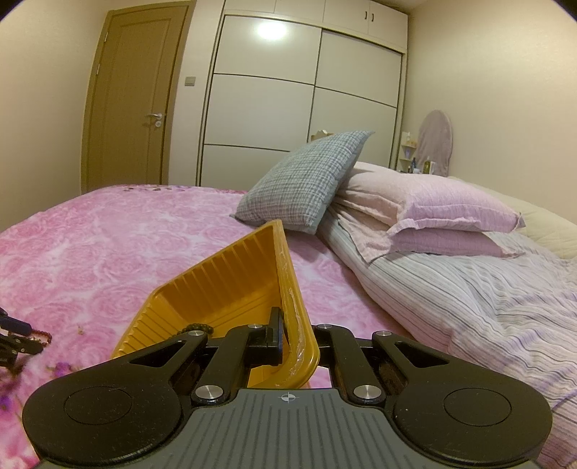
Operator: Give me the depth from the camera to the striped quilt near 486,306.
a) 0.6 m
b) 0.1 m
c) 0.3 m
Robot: c)
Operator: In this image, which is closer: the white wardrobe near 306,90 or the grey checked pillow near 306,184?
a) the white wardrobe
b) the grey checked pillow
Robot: b)
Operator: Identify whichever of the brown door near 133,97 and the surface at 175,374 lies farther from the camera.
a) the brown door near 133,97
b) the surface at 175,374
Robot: a)
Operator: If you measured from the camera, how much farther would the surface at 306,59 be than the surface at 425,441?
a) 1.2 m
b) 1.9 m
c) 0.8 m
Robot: b)
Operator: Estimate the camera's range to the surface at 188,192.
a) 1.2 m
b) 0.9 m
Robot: a)
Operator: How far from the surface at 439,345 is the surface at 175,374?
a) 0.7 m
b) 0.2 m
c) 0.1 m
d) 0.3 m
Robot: d)
